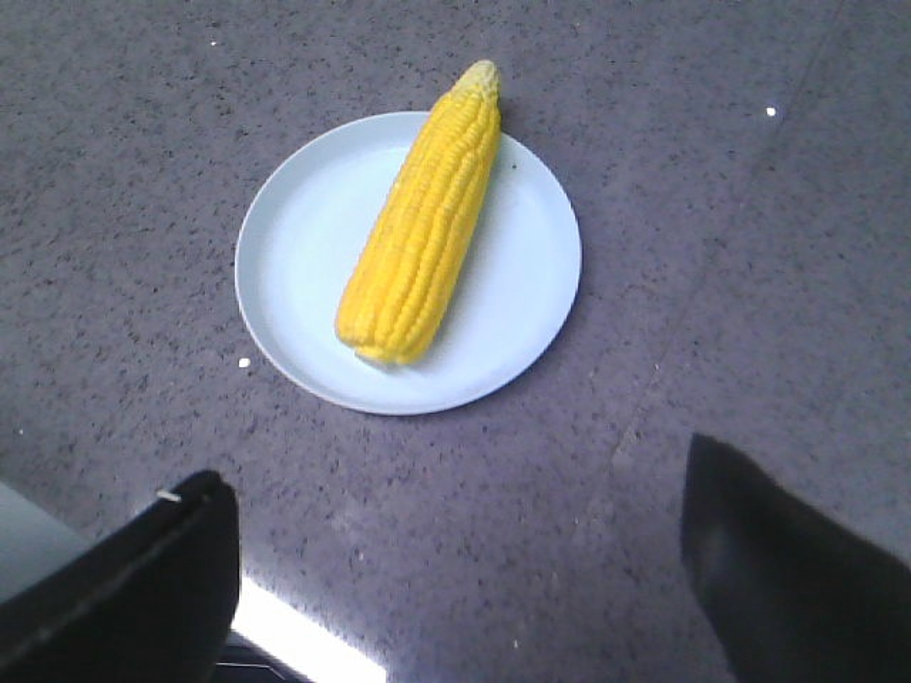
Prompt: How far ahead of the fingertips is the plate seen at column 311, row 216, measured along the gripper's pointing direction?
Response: about 30.0 cm

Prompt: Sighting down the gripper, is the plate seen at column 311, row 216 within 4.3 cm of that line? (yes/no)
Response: no

